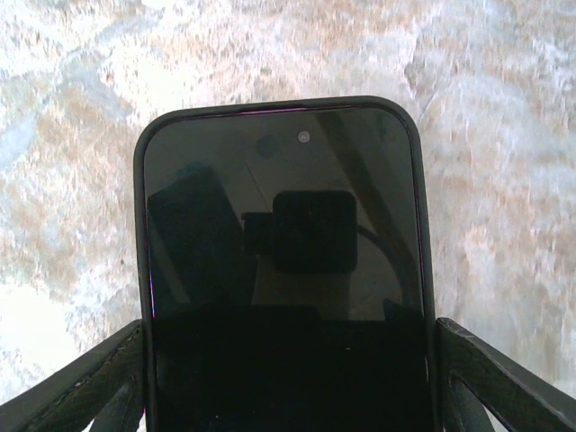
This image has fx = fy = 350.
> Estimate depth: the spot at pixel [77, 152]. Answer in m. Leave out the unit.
0.101
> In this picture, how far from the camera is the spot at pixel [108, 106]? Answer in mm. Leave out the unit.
102
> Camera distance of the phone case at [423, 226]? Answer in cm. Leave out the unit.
9.1
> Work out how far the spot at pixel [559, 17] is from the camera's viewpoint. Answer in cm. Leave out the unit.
10.4
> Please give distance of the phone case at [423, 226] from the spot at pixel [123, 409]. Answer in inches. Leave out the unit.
3.4
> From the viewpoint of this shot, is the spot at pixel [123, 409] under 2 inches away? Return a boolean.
False
